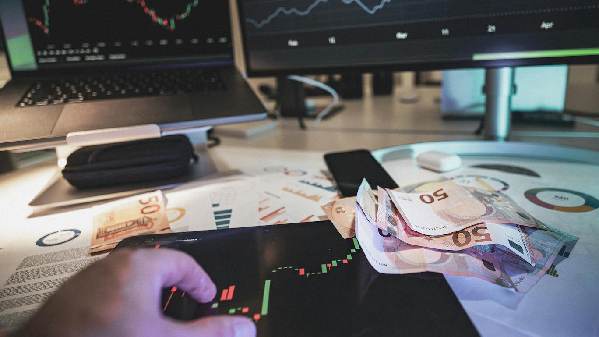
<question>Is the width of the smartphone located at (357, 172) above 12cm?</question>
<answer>No</answer>
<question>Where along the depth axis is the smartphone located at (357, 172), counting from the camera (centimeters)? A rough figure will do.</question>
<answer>54cm</answer>
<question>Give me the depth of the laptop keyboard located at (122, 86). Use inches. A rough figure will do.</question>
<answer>25in</answer>
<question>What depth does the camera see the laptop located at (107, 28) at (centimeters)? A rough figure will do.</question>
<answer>66cm</answer>
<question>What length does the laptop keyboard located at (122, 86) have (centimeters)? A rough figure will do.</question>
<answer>27cm</answer>
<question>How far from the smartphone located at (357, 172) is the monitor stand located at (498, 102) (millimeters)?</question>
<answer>232mm</answer>
